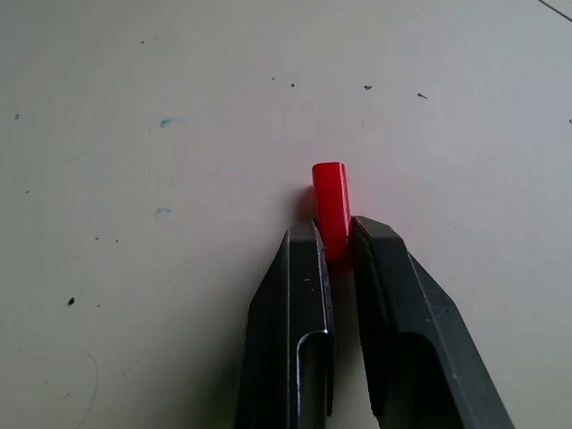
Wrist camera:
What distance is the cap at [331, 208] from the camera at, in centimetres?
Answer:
~9.7 cm
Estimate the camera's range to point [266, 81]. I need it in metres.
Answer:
~0.139 m
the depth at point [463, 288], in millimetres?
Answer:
~97 mm
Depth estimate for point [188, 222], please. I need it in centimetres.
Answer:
~11.0 cm
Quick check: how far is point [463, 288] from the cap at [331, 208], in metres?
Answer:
~0.043 m
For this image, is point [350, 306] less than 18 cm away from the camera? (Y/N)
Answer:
Y
